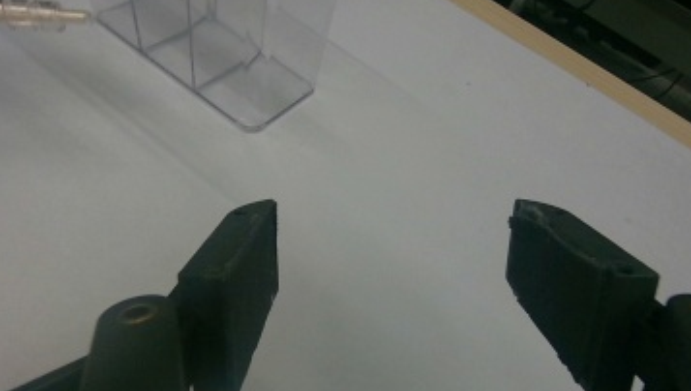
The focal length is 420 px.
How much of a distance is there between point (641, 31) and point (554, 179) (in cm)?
133.5

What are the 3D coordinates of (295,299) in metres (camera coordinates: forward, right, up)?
(0.181, -0.022, -0.045)

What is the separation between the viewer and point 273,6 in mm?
184

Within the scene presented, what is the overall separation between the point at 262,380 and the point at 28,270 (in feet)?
0.33

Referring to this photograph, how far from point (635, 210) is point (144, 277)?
287 millimetres

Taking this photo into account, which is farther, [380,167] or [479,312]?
[380,167]

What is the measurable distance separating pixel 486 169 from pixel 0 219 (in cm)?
24.2

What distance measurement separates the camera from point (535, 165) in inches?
10.52

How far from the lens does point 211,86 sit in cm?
23.0

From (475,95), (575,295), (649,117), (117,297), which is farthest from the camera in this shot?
(649,117)

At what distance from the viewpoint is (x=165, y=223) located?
0.19 m

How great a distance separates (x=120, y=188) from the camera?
193 mm

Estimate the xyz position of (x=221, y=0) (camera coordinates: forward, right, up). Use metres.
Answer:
(0.183, -0.053, 0.084)

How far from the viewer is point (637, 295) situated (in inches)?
2.61

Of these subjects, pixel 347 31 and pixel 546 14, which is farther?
pixel 546 14

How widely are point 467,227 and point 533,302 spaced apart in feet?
0.46

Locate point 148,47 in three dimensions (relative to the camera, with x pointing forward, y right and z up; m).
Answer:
(0.234, -0.108, 0.081)

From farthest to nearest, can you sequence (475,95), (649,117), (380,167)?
1. (649,117)
2. (475,95)
3. (380,167)

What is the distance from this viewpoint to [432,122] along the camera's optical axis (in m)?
0.27

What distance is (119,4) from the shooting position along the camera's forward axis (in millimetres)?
224

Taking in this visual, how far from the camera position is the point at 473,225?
227mm

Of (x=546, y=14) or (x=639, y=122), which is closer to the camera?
(x=639, y=122)

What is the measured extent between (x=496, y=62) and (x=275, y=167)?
0.21m
